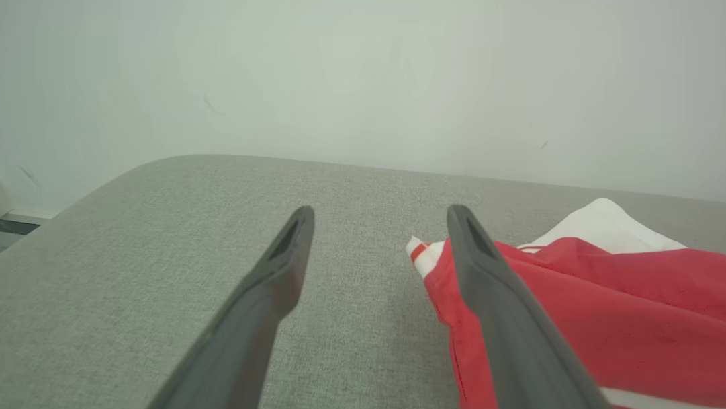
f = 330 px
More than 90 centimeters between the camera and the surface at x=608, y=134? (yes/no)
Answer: No
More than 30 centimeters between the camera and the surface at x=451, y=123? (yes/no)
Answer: Yes
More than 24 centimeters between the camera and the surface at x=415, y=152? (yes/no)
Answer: Yes
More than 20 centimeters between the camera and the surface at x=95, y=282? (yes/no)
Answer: Yes
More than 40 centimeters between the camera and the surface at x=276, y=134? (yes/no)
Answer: Yes
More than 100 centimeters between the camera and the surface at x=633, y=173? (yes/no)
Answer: No
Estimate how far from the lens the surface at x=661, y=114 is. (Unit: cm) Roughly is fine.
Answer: 50
